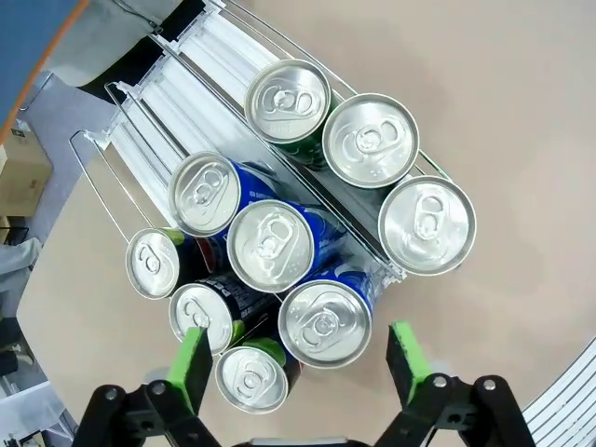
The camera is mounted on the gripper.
<question>If you measured from the camera, how much farther would point (157, 209) be than the silver can tops at (269, 246) in cm? Answer in a sentence.</question>
<answer>The depth gap between the silver can tops at (269, 246) and the farther point (157, 209) is 18.5 centimetres.</answer>
<question>If you measured from the camera, how much farther would point (8, 229) be than point (12, 157) in cm? Answer in a sentence.</question>
<answer>The depth gap between point (12, 157) and the farther point (8, 229) is 21.1 centimetres.</answer>
<question>If you measured from the camera, how much farther would point (116, 165) be than point (171, 292) in cm? Answer in a sentence.</question>
<answer>The depth gap between point (171, 292) and the farther point (116, 165) is 16.4 centimetres.</answer>
<question>distance from camera to point (345, 95) in cm? Tell me briefly.</question>
<answer>The camera's distance to point (345, 95) comes out to 31.3 centimetres.</answer>
<question>how far away is point (171, 292) from the silver can tops at (269, 246)
Use cm. Answer in a sentence.</question>
<answer>Measured point to point, the silver can tops at (269, 246) and point (171, 292) are 9.0 centimetres apart.</answer>
<question>Find the distance between point (438, 280) and the camera. Use cm. Answer in a sentence.</question>
<answer>From where the picture was taken, point (438, 280) is about 29.5 centimetres away.</answer>
<question>Based on this photo, what's the distance between point (8, 229) and point (345, 95) in cm? Answer in a sentence.</question>
<answer>Point (345, 95) lies at a distance from point (8, 229) of about 220.2 centimetres.</answer>
<question>Point (438, 280) to point (12, 157), how far in cm? Answer in a sentence.</question>
<answer>The vector from point (438, 280) to point (12, 157) has a length of 199.8 centimetres.</answer>
